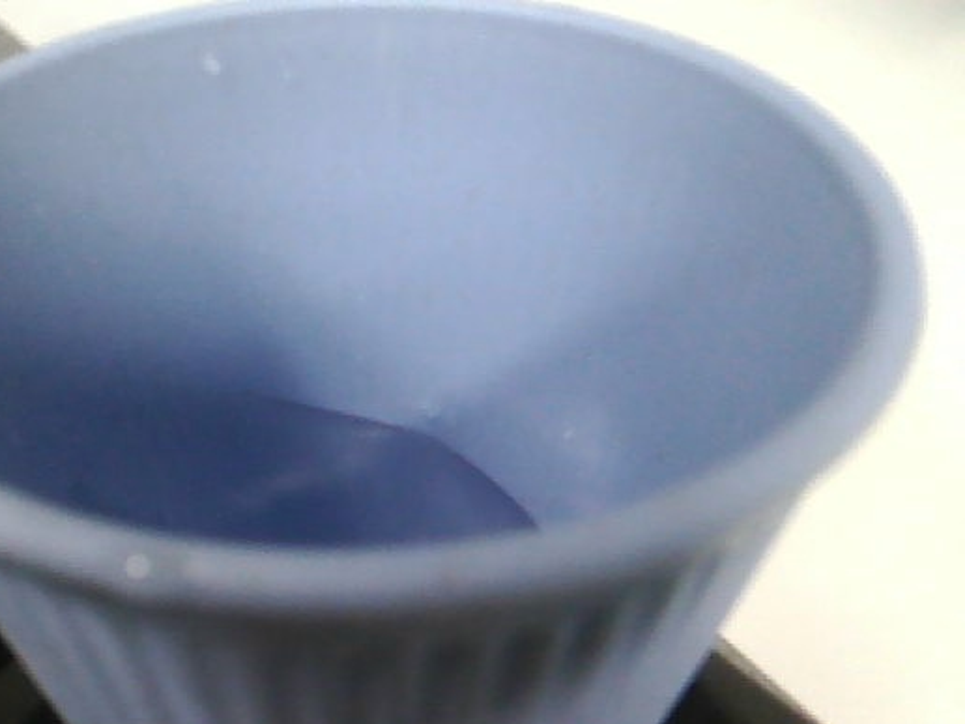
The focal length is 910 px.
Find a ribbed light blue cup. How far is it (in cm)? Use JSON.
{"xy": [543, 238], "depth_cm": 12.0}
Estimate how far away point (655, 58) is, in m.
0.10
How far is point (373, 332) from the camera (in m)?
0.14
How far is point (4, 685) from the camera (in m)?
0.10
